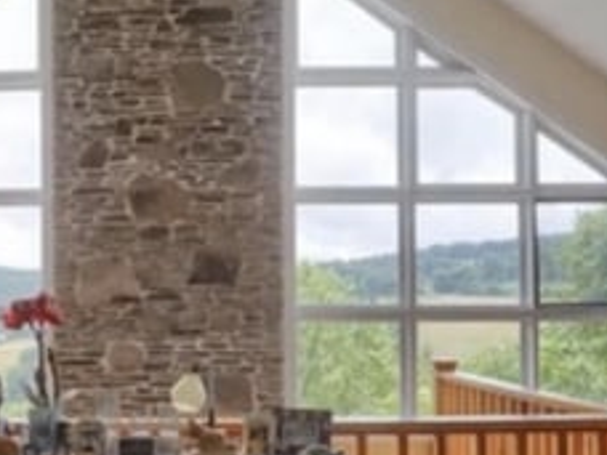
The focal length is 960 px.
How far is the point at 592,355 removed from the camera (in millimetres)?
7765

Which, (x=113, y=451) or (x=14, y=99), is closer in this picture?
(x=113, y=451)

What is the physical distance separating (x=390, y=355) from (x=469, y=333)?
2.08ft

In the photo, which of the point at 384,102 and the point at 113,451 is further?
the point at 384,102

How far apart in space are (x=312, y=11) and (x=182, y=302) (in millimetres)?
2493

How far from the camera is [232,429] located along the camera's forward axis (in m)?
3.55

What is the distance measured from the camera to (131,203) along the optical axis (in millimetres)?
6822

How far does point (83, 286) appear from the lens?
669 centimetres

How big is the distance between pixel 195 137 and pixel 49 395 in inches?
157

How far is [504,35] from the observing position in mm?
7593

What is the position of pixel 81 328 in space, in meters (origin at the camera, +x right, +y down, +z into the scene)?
(-1.58, 0.72, 6.64)

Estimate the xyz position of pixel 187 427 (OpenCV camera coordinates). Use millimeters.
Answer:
(-406, 700, 3302)

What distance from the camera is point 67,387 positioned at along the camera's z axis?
6.65m

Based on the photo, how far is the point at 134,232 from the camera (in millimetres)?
6796

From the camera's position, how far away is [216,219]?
6.90m

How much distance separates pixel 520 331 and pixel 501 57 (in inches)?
81.3

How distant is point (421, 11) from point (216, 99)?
5.56 feet

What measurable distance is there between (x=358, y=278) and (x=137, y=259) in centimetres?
175

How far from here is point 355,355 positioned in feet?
24.3

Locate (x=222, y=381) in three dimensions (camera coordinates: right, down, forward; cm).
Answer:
(-59, 110, 680)

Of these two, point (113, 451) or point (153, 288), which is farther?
point (153, 288)
